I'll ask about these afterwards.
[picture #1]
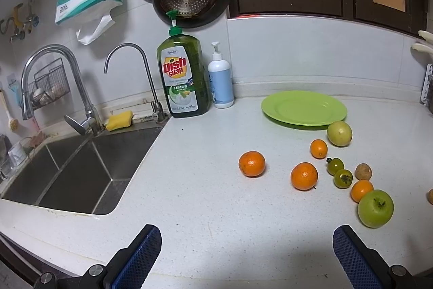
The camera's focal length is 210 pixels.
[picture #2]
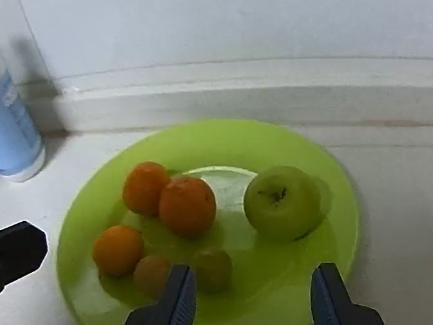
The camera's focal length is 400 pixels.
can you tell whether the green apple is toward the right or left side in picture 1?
right
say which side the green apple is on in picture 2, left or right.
right
